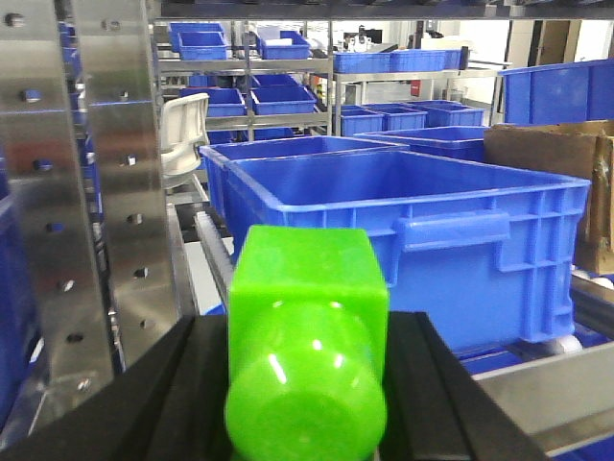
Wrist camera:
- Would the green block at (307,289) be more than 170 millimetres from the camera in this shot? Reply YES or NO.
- NO
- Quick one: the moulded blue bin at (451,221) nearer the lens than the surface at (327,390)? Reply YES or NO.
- NO
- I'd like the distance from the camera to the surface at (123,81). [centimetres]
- around 32.6 centimetres
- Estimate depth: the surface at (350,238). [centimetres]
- around 11.3 centimetres
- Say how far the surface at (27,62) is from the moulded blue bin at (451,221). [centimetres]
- around 33.3 centimetres
